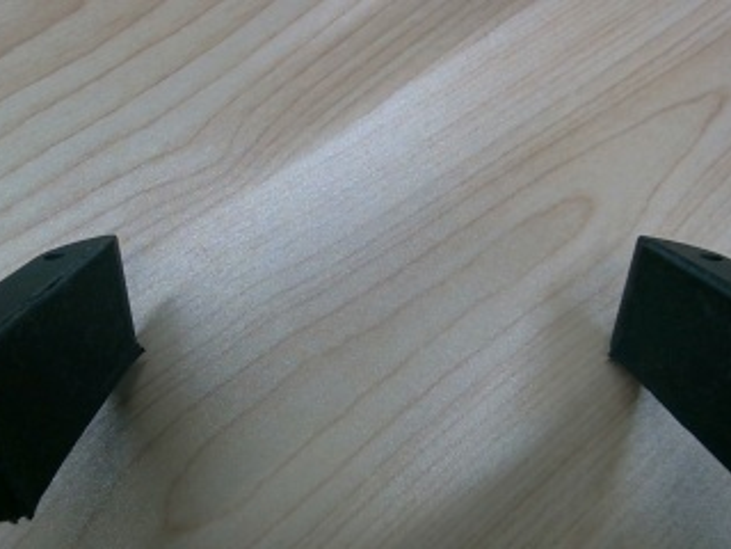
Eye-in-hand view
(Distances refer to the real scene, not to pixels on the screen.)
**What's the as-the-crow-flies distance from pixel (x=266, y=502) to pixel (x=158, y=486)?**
Approx. 0.8 inches.

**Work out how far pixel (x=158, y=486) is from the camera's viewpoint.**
Approx. 3.5 inches.

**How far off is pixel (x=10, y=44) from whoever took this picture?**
Approx. 4.7 inches.

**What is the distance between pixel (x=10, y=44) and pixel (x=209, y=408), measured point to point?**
Approx. 4.2 inches.

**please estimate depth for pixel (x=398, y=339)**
Approx. 4.0 inches.

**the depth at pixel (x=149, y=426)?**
Approx. 3.6 inches.

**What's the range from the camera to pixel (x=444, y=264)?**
Approx. 4.2 inches.

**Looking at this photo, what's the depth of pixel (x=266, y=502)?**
Approx. 3.5 inches.

